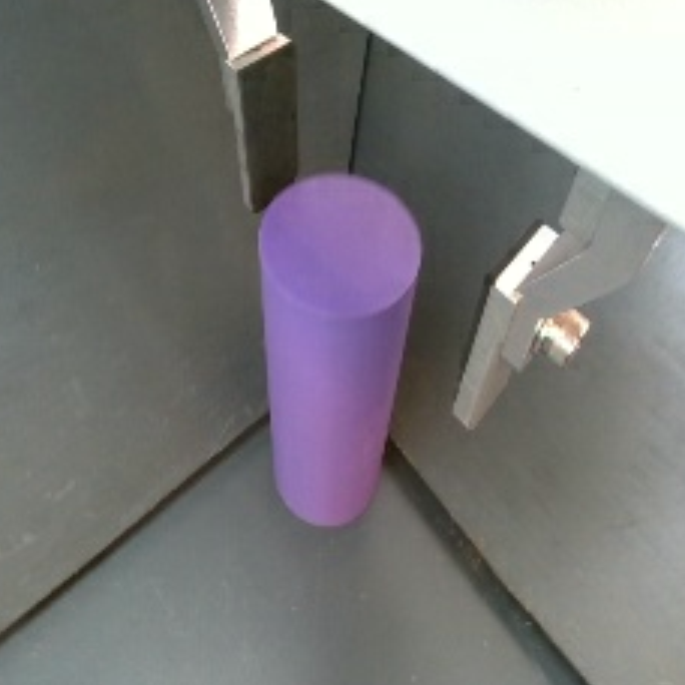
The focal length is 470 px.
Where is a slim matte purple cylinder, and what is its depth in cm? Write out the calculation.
Location: (337, 253)
Opposite edges: (268, 350), (401, 350)
Size in the image = 401 − 268 = 133 px
Physical size ≈ 4.2 cm
Depth = focal length × physical size ÷ size in the image = 470 × 4.2 ÷ 133 = 14.8 cm
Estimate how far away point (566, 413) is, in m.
0.182
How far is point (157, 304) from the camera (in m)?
0.194
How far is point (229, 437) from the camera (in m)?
0.213
